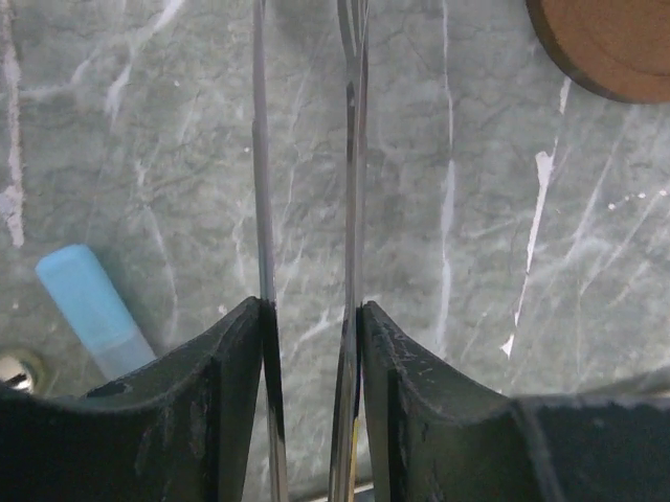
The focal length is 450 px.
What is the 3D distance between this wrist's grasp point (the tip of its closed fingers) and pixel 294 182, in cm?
6.4

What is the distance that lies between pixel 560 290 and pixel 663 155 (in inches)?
2.74

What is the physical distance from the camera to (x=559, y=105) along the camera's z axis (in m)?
0.184

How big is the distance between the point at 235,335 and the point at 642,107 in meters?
0.185

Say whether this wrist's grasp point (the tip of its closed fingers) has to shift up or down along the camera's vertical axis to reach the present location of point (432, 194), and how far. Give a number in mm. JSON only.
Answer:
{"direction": "up", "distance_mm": 43}

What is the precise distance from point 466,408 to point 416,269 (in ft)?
0.451

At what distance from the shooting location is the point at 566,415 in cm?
3.3

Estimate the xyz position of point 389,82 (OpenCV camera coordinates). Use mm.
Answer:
(22, -68, 181)

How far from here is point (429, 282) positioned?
20.2 cm

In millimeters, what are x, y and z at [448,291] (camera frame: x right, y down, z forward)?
(51, 18, 203)

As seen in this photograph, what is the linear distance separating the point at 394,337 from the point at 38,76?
0.178m

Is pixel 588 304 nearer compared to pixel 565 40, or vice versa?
pixel 565 40

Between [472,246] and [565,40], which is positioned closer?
[565,40]

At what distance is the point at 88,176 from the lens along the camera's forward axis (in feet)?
0.625

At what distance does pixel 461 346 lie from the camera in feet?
0.689

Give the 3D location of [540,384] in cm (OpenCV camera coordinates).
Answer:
(9.8, 6.4, 21.5)

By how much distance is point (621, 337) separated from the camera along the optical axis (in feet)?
0.686

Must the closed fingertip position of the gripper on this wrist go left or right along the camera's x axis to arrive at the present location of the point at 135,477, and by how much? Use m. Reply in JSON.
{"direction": "left", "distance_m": 0.017}

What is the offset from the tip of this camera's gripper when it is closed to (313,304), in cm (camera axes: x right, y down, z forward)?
(-0.2, 0.6, 5.6)

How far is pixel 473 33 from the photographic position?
17.7 cm

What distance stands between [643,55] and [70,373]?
0.923 feet

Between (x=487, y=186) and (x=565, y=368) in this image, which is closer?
(x=487, y=186)

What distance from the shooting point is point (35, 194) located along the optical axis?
0.192 m

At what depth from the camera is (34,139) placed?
0.612 ft

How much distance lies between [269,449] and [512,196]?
16.3 centimetres
